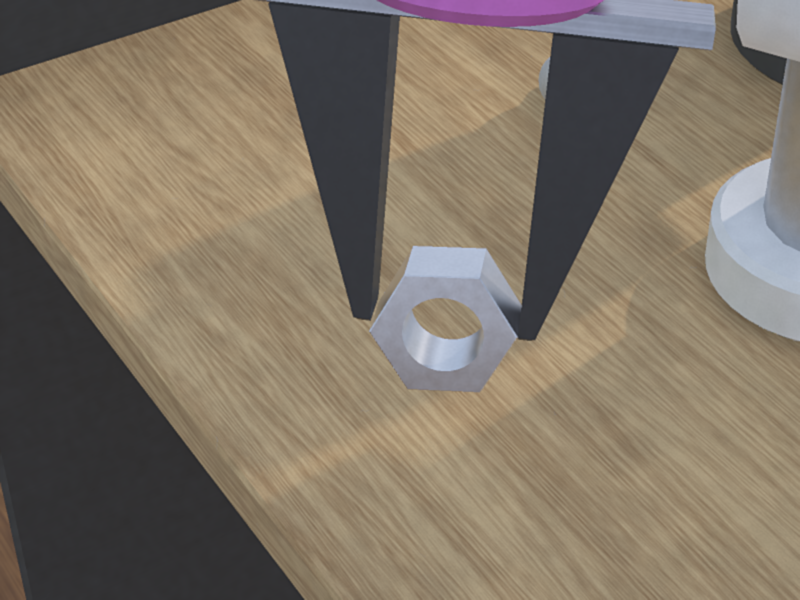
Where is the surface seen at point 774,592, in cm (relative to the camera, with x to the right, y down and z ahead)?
(15.3, 11.9, 70.6)

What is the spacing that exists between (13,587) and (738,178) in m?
1.060

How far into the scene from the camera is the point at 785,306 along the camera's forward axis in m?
0.811

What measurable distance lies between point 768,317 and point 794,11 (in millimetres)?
156

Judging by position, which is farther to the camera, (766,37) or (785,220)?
(785,220)

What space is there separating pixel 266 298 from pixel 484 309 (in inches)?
17.19

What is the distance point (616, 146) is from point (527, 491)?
37.0 cm

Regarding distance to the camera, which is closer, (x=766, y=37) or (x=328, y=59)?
(x=328, y=59)

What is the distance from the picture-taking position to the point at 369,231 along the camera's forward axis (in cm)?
41.9

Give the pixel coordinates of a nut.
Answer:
(436, 354)

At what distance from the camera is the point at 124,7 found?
102.9 centimetres

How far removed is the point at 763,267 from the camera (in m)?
0.812

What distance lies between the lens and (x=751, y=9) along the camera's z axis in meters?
0.748

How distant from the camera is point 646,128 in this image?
96.3cm

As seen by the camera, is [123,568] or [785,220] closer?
[785,220]

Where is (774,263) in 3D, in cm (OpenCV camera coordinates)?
(17.6, -1.7, 81.4)

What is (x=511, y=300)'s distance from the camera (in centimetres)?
43.5

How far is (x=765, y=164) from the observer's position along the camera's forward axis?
2.872ft
